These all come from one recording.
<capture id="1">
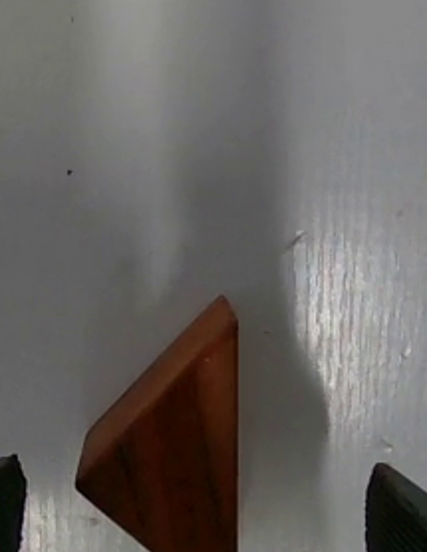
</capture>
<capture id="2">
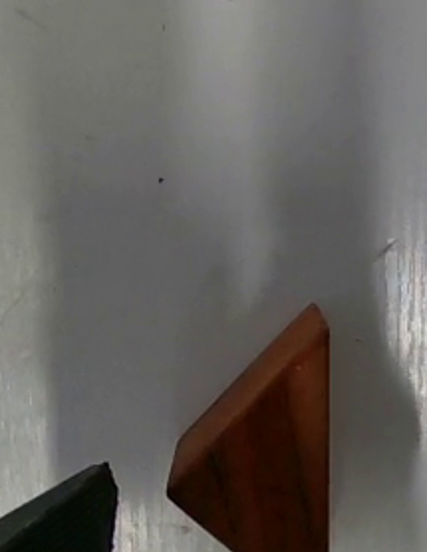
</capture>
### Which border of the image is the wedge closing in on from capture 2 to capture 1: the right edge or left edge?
Left edge.

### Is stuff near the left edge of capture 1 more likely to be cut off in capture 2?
No.

